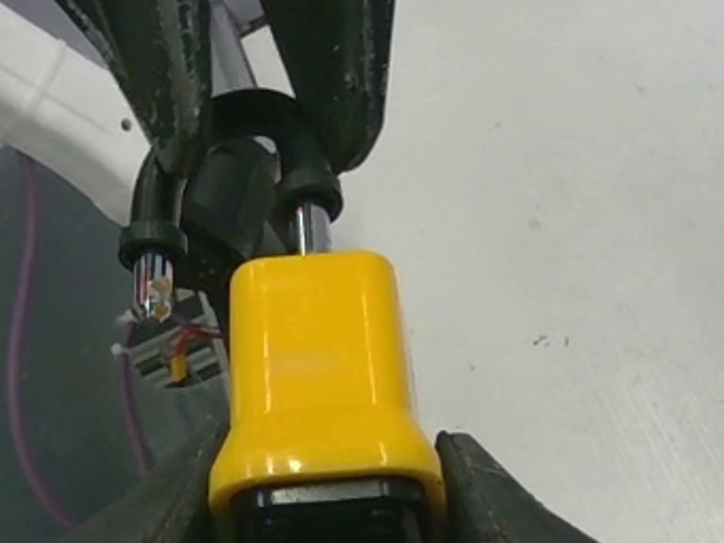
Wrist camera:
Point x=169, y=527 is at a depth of four inches.
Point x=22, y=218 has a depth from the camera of thirty inches.
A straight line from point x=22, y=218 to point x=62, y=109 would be twelve inches long.
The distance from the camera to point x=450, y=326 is twenty-three inches.
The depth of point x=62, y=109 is nineteen inches.
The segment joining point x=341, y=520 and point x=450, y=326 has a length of nineteen inches.
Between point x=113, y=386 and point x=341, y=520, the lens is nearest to point x=341, y=520.
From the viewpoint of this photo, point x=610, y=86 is twenty-five inches away.
